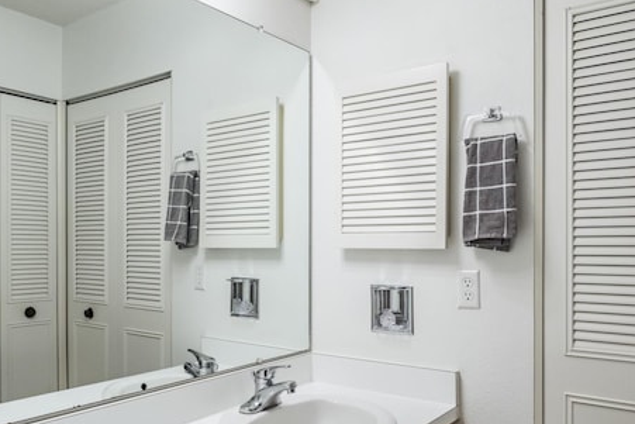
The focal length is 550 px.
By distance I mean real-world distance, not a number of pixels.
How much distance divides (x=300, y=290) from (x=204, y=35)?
931 mm

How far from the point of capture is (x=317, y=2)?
212 cm

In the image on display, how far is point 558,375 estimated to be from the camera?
156 centimetres

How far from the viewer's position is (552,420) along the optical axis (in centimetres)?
156

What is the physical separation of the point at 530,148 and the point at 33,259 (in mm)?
1350

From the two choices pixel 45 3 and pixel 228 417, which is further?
pixel 228 417

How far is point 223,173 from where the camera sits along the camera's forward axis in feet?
6.01

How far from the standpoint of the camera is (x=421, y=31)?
6.04 feet

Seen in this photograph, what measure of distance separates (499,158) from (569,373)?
25.4 inches

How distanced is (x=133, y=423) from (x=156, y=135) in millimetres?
784

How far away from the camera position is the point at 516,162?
159cm

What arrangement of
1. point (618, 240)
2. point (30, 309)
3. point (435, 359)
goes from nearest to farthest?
point (30, 309) < point (618, 240) < point (435, 359)

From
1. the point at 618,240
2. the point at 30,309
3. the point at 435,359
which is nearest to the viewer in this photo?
the point at 30,309

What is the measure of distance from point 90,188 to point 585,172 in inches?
52.0

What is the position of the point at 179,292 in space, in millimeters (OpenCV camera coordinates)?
(-410, 240, 1637)

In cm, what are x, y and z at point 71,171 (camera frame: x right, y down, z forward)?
(-59, -10, 134)

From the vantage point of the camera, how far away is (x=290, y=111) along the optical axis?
2.06 meters

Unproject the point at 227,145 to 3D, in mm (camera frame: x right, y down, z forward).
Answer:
(-297, -216, 1838)

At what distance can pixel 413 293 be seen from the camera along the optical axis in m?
1.81

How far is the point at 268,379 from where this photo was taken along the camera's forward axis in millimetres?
1735

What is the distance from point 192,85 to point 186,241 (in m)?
0.48

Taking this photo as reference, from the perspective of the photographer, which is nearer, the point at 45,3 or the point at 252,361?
the point at 45,3

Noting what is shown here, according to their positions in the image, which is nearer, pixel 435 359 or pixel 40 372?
pixel 40 372
